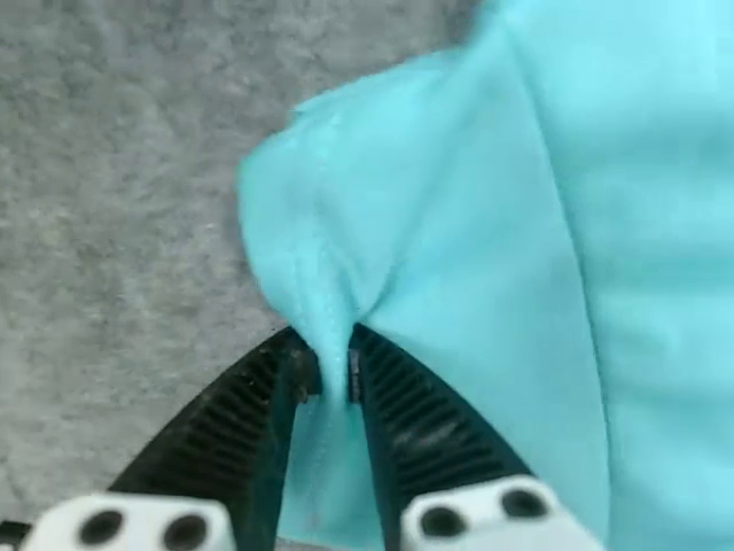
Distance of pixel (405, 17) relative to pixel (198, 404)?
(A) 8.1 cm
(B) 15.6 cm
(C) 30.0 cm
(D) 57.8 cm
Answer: A
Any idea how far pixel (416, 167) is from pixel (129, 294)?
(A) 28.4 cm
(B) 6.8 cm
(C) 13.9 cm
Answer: B
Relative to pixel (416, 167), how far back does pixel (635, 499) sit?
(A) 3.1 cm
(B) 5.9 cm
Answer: A
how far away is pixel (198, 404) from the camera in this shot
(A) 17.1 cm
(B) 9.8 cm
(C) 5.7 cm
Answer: B
